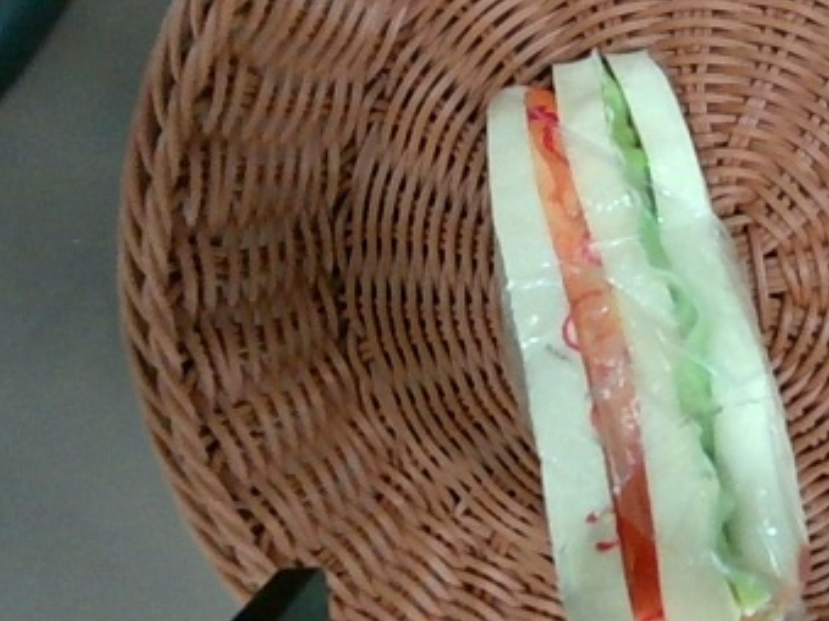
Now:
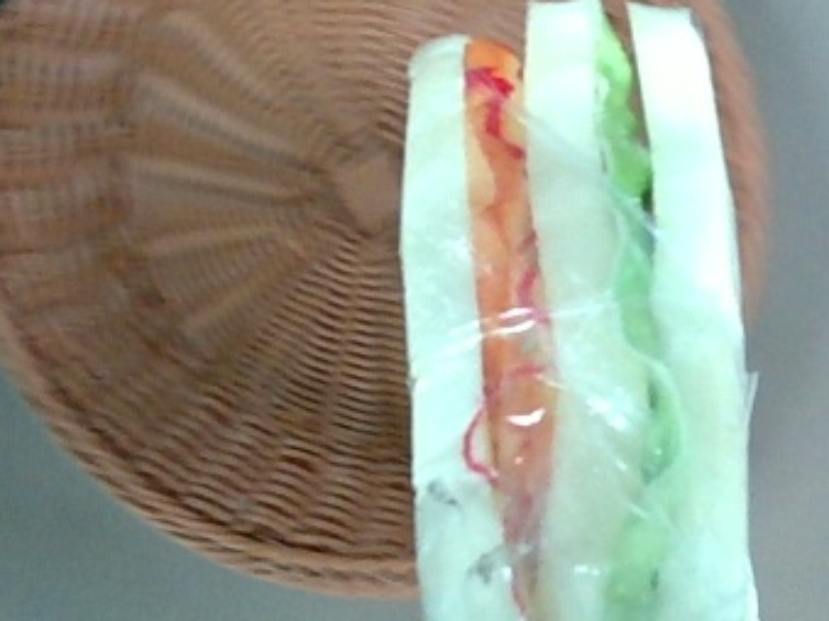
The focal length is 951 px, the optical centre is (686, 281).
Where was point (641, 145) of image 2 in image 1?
moved
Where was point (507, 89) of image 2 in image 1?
moved
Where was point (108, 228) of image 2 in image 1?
[318, 229]
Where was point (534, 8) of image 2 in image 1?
moved
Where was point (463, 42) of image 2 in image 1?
moved
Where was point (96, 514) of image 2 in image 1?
[152, 575]
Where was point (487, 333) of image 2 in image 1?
moved
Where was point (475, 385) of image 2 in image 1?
moved
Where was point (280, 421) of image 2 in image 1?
[468, 534]
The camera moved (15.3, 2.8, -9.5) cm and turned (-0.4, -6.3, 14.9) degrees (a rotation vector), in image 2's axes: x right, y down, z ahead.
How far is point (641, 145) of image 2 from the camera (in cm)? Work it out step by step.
In image 1: it moved, so can't triangulate
Estimated depth ≈ 13.3 cm
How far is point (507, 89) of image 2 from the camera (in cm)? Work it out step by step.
In image 1: it moved, so can't triangulate
Estimated depth ≈ 13.0 cm
